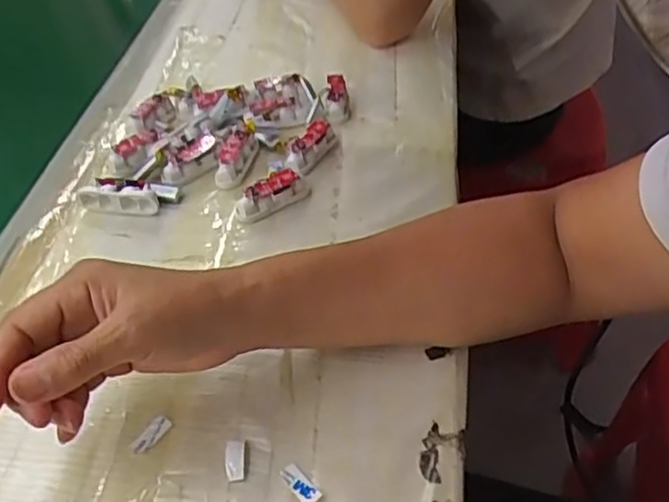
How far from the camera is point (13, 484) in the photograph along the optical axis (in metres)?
0.376

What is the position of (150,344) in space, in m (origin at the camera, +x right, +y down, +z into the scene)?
(-0.090, 0.045, 0.337)

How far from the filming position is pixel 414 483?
1.200 feet

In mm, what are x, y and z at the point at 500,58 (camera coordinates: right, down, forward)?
(216, -251, 901)

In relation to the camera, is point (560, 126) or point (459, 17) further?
point (560, 126)

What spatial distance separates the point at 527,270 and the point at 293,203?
20.0cm

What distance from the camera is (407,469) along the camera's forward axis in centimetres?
37.2

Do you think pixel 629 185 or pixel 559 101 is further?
pixel 559 101

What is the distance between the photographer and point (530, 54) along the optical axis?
0.907 metres

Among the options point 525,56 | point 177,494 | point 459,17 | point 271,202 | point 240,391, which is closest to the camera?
point 177,494

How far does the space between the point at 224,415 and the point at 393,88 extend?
0.368 meters

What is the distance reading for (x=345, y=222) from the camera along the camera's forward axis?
20.52 inches

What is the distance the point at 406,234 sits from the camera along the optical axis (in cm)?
41.1

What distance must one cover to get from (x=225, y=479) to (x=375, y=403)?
96 millimetres

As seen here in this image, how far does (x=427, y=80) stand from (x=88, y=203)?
1.061 feet

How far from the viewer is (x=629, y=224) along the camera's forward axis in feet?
1.214

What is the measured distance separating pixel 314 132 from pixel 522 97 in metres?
0.460

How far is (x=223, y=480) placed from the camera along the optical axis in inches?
14.58

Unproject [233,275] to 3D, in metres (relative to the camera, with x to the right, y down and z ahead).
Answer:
(-0.055, 0.013, 0.378)

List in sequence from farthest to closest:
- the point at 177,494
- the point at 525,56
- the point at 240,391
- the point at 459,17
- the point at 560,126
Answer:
the point at 560,126 > the point at 525,56 > the point at 459,17 > the point at 240,391 > the point at 177,494

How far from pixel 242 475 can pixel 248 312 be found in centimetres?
8.8

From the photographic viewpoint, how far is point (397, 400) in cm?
40.5

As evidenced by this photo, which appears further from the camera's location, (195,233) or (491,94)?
(491,94)
